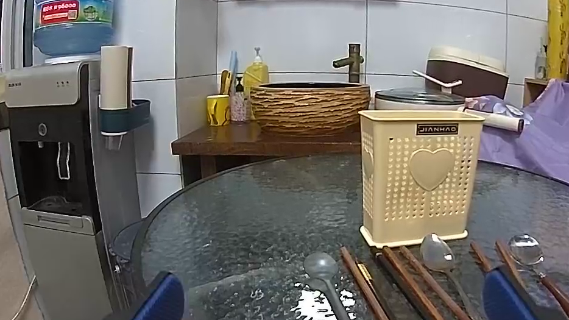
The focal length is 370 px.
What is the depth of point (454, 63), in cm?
119.7
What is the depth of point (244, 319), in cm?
30.5
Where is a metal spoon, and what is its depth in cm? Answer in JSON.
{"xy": [526, 248], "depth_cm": 38.9}
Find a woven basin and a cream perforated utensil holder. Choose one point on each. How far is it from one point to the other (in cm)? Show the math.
Woven basin: at (296, 108), depth ≈ 104.8 cm
Cream perforated utensil holder: at (418, 155), depth ≈ 41.6 cm
Difference in the image plane ≈ 25.1 cm
Depth difference = 104.8 - 41.6 = 63.2 cm
Total distance = √(difference in the image plane² + depth difference²) = √(25.1² + 63.2²) = 68.0 cm
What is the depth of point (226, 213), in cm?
54.7
